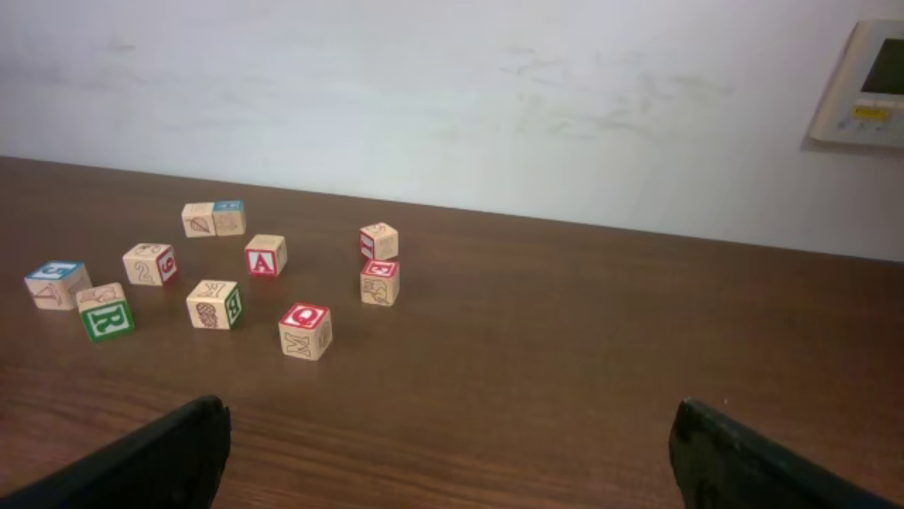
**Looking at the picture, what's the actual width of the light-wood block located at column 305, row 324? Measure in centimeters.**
The light-wood block located at column 305, row 324 is roughly 4 cm across.

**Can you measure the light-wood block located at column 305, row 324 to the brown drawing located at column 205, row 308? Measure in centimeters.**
A string stretched from the light-wood block located at column 305, row 324 to the brown drawing located at column 205, row 308 would measure 9 cm.

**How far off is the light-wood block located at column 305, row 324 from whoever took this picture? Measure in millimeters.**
The distance from the camera to the light-wood block located at column 305, row 324 is 348 mm.

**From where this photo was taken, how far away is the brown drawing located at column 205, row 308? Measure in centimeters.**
The distance from the camera to the brown drawing located at column 205, row 308 is 37 cm.

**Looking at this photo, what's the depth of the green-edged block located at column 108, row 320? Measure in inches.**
Seen from the camera, the green-edged block located at column 108, row 320 lies at a depth of 14 in.

